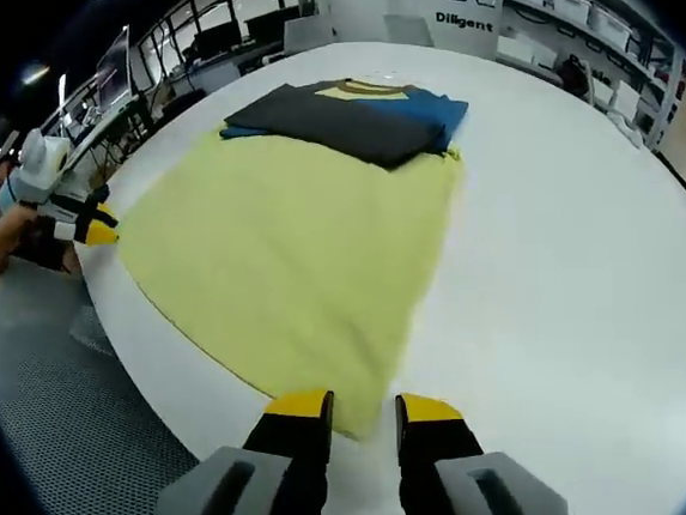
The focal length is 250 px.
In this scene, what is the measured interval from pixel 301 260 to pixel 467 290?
10.7 cm

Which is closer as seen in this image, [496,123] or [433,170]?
[433,170]

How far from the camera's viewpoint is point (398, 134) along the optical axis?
0.234 meters

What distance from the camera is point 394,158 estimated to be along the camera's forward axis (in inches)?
8.31

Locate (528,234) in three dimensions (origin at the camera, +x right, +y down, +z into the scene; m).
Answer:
(0.142, -0.021, 0.157)

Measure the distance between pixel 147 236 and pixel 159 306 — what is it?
102 millimetres

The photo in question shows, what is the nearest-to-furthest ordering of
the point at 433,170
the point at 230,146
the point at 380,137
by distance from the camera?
the point at 433,170 < the point at 380,137 < the point at 230,146

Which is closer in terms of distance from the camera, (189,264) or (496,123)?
(189,264)

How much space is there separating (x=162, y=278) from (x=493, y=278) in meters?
0.253

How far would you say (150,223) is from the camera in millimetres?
224

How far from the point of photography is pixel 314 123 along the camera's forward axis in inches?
10.71

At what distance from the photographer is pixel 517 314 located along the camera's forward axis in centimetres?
12.4

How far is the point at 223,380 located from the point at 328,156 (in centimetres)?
20.8

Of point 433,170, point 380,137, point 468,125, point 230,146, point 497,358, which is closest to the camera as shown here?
point 497,358

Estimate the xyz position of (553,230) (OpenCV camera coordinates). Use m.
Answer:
(0.174, -0.027, 0.156)

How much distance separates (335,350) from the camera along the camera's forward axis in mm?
129

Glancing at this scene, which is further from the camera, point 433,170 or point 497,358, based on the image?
point 433,170

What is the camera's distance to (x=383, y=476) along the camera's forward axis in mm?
88

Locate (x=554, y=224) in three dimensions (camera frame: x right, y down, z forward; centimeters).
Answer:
(18.0, -3.3, 15.9)

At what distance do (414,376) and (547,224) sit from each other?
0.553ft

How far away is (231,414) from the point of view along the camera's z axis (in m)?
0.113

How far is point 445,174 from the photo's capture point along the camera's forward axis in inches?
7.90

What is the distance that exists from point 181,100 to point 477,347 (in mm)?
2838
